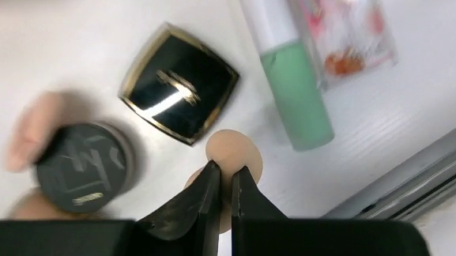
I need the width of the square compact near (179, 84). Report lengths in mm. 68 mm or so.
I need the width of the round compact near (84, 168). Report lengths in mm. 64 mm or so.
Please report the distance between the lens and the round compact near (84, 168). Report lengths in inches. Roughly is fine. The camera is 8 in from the round compact near (84, 168).
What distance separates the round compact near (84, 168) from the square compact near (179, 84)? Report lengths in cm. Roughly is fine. The distance is about 9 cm.
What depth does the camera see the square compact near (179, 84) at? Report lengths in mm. Roughly 213 mm from the viewpoint.
